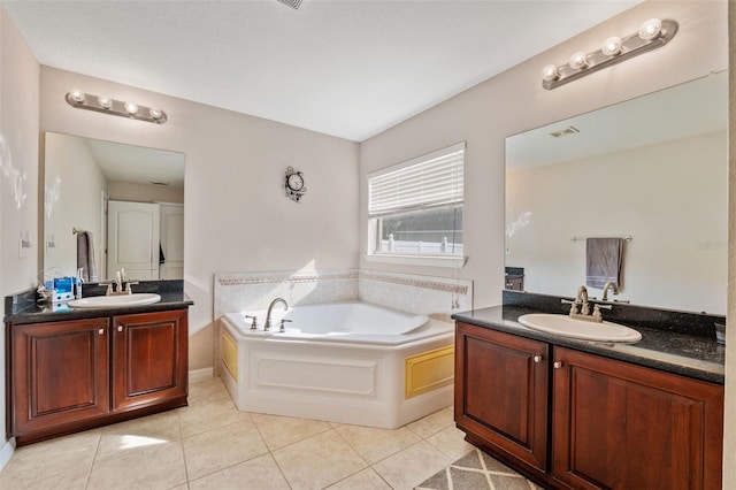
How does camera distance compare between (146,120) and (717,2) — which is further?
(146,120)

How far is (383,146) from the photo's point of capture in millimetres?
3662

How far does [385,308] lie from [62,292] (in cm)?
261

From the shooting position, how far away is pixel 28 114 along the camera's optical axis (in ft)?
7.27

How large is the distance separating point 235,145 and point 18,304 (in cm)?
195

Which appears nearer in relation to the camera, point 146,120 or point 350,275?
point 146,120

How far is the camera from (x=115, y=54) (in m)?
2.28

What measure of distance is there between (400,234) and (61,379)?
2.85 metres

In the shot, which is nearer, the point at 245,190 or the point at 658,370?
the point at 658,370

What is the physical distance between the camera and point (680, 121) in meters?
1.69

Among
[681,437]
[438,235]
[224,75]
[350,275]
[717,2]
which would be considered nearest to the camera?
[681,437]

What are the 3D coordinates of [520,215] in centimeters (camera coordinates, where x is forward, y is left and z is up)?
(235, -107, 21)

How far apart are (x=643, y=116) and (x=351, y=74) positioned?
184 centimetres

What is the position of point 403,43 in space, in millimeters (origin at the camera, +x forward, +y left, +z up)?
(2121, -221, 1274)

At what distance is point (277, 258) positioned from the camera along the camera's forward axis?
11.4 feet

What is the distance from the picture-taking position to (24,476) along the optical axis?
1752 millimetres

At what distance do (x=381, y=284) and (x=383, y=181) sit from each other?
3.73 feet

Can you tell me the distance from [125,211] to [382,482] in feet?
9.00

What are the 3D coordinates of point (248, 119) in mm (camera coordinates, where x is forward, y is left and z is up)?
(3264, 1156, 1223)

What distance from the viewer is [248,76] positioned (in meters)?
2.54

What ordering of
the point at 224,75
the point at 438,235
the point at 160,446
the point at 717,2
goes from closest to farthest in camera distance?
the point at 717,2
the point at 160,446
the point at 224,75
the point at 438,235

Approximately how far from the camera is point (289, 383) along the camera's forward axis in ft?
7.88

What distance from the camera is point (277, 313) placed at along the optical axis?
331 cm
